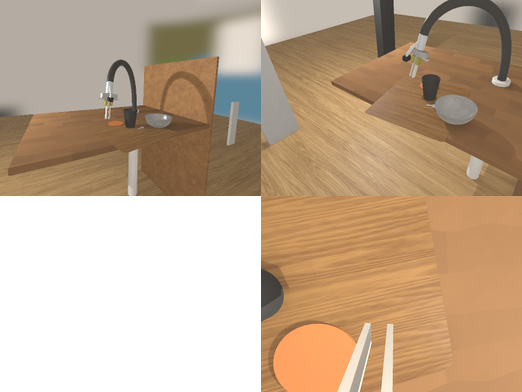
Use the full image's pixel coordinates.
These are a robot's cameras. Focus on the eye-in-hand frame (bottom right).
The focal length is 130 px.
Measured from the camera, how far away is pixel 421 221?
16.5 centimetres

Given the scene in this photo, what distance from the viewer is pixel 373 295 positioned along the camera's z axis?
168 mm

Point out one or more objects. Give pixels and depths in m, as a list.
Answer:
- coaster [313, 358]: 0.164 m

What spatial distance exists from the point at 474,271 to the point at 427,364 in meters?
0.145

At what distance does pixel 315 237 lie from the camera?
0.153 meters

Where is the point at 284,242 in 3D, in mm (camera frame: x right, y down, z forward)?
(-122, -59, 150)

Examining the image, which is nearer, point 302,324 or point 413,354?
point 302,324

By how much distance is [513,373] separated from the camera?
0.208 meters

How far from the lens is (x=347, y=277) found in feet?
0.531

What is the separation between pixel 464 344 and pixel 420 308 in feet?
0.289

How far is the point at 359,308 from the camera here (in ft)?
0.550

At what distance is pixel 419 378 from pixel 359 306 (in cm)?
13.5

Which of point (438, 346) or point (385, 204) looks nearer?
point (385, 204)

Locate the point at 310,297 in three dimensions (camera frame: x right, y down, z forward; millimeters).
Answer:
(-98, 5, 159)

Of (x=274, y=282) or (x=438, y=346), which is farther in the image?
(x=438, y=346)

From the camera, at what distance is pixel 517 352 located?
0.672 ft

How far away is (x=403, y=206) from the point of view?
0.161 metres

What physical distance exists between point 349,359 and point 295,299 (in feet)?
0.326
